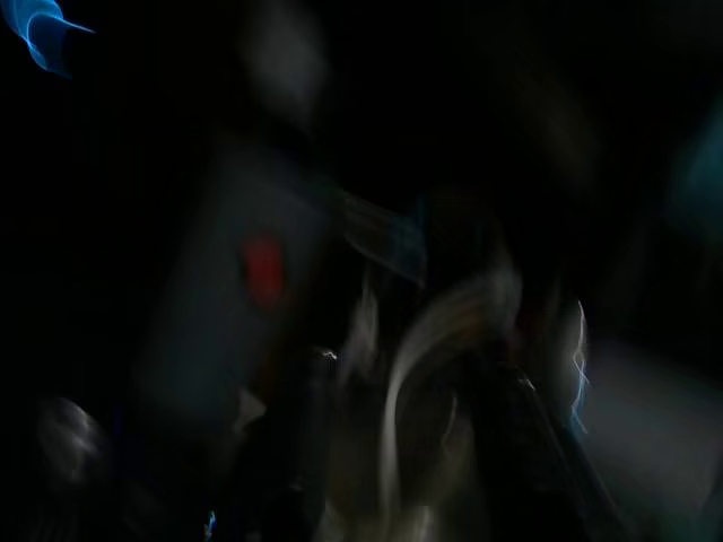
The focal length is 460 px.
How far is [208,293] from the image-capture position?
0.38 metres

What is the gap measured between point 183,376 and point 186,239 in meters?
0.12

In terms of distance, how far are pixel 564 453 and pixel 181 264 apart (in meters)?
0.35

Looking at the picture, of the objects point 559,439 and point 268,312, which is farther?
point 268,312

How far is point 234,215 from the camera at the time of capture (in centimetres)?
36.7

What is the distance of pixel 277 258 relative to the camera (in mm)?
390

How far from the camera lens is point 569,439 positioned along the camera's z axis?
8.7cm

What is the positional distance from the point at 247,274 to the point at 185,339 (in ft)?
0.25

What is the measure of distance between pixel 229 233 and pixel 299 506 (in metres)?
0.33

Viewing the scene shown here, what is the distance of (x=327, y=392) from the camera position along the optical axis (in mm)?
89

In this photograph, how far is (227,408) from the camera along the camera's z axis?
42.4cm

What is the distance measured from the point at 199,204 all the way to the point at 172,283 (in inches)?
2.77

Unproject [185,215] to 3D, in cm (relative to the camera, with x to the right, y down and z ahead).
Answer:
(-14.8, -4.5, 37.0)

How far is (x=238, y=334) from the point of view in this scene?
1.310 ft

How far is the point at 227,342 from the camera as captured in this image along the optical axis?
396 mm

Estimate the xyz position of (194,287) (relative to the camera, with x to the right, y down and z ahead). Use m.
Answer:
(-0.141, 0.014, 0.374)

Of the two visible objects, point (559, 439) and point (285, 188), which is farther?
point (285, 188)

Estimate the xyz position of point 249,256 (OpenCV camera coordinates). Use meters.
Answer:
(-0.097, -0.011, 0.376)

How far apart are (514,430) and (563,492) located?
0.01m

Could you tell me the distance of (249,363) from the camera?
42.4cm

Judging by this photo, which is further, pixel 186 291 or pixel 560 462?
pixel 186 291
